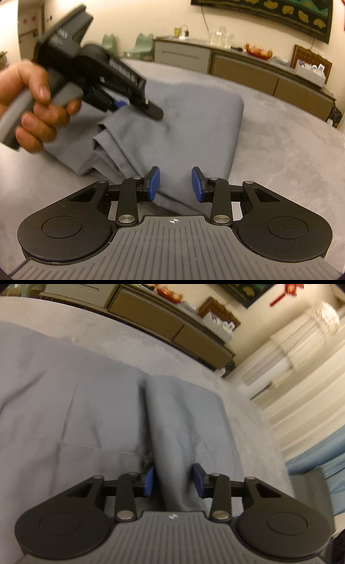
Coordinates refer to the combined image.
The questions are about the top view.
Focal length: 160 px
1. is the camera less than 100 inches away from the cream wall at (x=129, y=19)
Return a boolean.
True
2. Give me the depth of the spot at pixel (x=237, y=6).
99.2 centimeters.
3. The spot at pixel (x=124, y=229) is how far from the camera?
5.2 centimeters.
